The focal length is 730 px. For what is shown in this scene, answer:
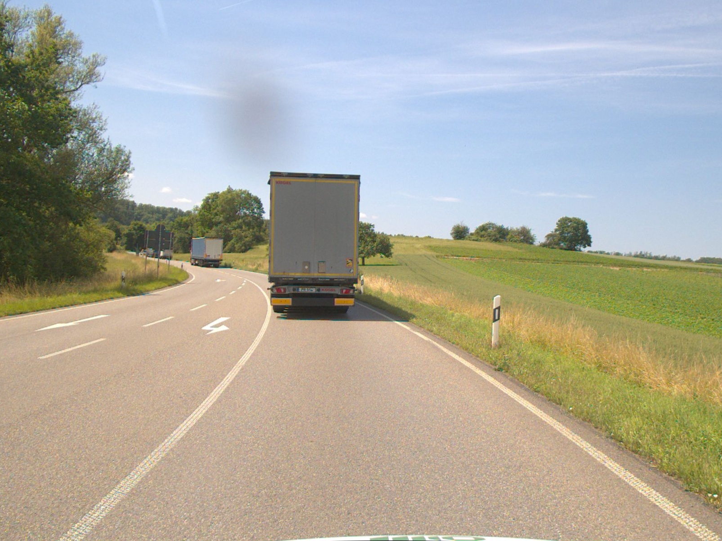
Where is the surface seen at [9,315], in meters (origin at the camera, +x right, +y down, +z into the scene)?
(-9.45, 1.16, 19.99)

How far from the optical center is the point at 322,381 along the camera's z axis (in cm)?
973

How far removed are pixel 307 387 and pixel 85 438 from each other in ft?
10.9

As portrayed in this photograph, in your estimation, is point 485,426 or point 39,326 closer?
point 485,426

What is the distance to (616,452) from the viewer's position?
608 cm

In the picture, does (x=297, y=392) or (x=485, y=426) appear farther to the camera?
(x=297, y=392)

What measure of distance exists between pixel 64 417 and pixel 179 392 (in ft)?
5.29

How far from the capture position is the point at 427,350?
1344 centimetres

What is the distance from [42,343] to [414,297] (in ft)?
57.0

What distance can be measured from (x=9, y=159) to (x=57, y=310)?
1085cm

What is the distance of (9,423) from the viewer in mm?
7215

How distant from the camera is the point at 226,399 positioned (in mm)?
8565

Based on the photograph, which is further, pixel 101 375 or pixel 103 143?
pixel 103 143

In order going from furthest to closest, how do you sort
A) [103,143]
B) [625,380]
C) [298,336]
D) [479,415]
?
[103,143], [298,336], [625,380], [479,415]

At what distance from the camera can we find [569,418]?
7456mm

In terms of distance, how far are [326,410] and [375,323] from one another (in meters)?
11.9

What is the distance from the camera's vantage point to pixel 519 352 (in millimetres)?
12470

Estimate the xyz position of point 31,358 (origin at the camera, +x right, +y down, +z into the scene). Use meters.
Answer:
(-5.18, 1.32, 11.69)

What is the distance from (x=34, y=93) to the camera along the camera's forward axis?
1406 inches

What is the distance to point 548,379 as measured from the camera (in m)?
9.62

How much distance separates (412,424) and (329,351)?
6057mm

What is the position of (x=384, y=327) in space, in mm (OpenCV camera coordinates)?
(583, 1381, 18361)

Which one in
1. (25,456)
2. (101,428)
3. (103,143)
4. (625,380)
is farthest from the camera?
(103,143)
